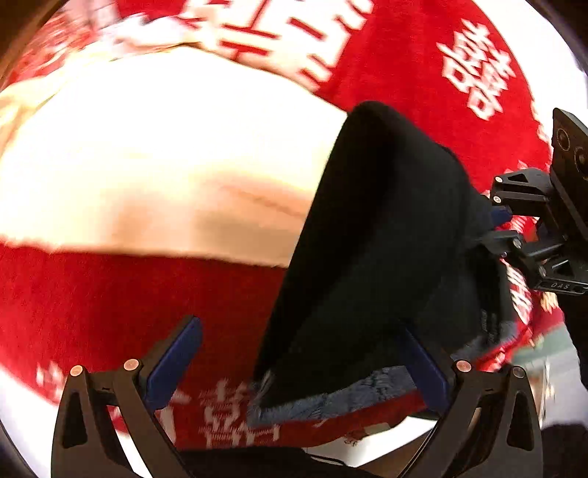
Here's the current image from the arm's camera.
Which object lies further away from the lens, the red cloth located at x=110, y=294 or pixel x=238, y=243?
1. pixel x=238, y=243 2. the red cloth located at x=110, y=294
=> 1
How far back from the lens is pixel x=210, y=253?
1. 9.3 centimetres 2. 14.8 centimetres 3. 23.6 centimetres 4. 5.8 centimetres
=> 2
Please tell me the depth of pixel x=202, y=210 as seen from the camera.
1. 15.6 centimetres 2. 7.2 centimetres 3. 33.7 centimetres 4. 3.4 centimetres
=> 1
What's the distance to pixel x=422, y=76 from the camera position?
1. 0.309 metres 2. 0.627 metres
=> 1
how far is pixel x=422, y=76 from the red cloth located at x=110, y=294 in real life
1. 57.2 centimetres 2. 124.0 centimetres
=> 1
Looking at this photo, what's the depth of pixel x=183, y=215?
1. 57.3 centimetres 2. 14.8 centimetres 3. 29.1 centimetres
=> 2
